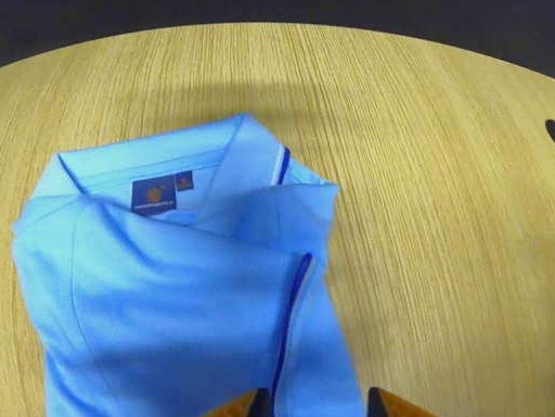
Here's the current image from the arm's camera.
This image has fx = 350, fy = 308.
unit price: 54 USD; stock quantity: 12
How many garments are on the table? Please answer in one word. One
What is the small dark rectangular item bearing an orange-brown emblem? It is a brand label sewn inside the collar of a garment.
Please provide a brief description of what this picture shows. A folded light blue collared shirt with dark blue trim lies on a light wood-grain table, with the tips of a gripper visible at the bottom edge.
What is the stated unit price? The stated unit price is 54 USD.
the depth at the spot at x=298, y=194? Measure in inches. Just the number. 8.7
